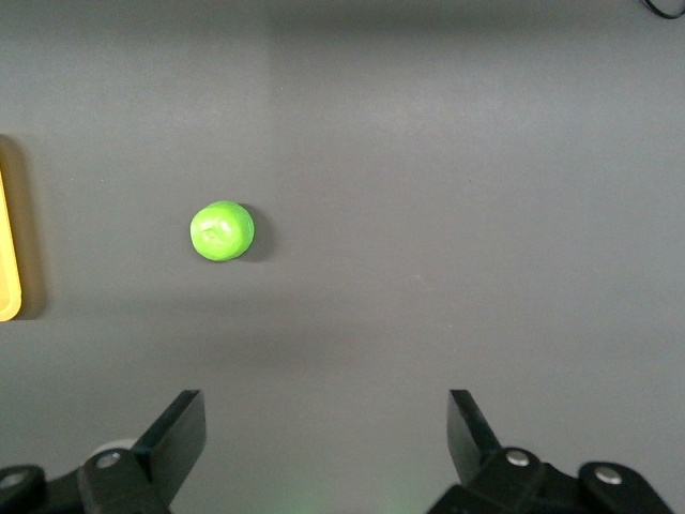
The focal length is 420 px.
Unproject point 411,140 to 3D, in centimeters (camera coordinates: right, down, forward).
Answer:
(8.6, -15.3, 53.9)

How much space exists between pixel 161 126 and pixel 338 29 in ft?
0.86

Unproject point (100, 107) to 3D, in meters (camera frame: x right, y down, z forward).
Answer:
(-0.326, -0.201, 0.545)

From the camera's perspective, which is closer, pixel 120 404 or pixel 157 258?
pixel 157 258

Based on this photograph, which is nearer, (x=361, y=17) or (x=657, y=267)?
(x=361, y=17)

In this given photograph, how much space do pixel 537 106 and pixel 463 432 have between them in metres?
0.52

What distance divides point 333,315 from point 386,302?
0.08 metres

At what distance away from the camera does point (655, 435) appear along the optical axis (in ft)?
2.00

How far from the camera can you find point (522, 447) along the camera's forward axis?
0.62 meters

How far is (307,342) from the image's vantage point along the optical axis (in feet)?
1.97

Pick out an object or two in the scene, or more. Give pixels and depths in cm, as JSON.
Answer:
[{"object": "green apple", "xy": [223, 229], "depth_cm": 50.5}]

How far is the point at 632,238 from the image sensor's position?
0.55m

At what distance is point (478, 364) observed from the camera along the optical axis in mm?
598

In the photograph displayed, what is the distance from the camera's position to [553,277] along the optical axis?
1.865ft

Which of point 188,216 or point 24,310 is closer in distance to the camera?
point 188,216

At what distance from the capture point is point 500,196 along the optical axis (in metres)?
0.55

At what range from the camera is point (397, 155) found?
0.54 meters

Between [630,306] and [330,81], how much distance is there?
513mm
